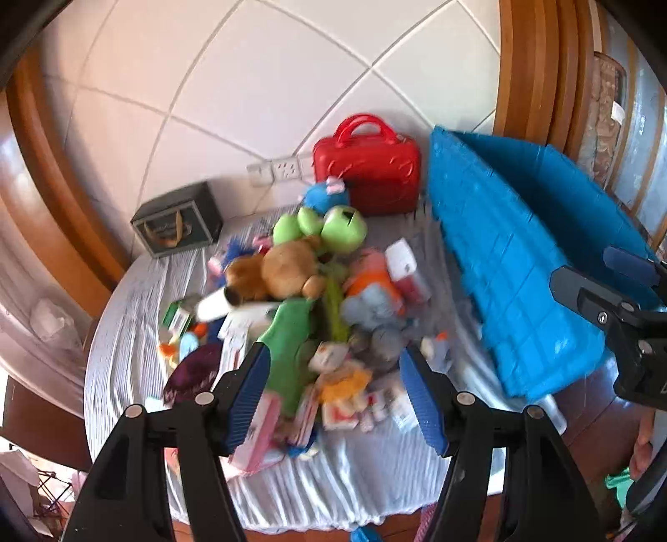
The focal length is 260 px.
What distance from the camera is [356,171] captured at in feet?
2.035

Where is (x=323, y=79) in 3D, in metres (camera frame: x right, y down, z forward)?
(-0.026, -0.558, 0.547)

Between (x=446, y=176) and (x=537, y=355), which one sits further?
(x=446, y=176)

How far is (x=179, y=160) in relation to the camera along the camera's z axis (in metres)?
0.631

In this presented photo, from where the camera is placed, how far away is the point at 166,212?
632mm

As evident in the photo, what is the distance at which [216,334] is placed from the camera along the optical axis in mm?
427

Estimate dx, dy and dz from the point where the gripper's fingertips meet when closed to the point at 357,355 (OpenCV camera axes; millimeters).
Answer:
(41, 89, 287)

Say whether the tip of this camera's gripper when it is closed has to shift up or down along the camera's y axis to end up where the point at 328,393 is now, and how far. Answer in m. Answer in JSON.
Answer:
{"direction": "down", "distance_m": 0.122}

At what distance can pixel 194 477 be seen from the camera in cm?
4.2

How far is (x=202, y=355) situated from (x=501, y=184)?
555 millimetres

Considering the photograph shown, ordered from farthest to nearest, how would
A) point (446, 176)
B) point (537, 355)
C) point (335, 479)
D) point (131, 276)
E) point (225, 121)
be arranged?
point (131, 276) > point (225, 121) > point (446, 176) > point (335, 479) > point (537, 355)

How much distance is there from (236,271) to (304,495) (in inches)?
16.36

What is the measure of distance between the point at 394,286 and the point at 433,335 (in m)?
0.129

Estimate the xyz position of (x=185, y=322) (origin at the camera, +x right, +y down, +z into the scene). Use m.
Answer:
(-0.277, 0.076, 0.423)

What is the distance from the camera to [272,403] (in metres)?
0.289

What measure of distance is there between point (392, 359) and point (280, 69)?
0.746 metres

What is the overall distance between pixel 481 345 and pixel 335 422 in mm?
320

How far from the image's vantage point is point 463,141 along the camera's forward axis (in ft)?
1.661

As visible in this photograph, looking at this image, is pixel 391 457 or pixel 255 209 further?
pixel 255 209

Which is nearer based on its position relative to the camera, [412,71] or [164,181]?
[412,71]

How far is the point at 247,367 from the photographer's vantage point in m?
0.094

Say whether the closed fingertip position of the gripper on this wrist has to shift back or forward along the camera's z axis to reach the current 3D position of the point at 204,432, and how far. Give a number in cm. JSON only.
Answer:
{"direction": "back", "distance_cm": 7.2}

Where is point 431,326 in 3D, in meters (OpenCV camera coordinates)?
(0.202, 0.091, 0.492)

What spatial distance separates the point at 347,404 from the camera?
33.4 cm

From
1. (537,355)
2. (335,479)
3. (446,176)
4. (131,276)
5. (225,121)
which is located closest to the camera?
(537,355)

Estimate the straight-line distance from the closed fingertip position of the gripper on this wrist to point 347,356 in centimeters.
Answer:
25.5

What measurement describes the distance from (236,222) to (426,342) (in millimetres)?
703
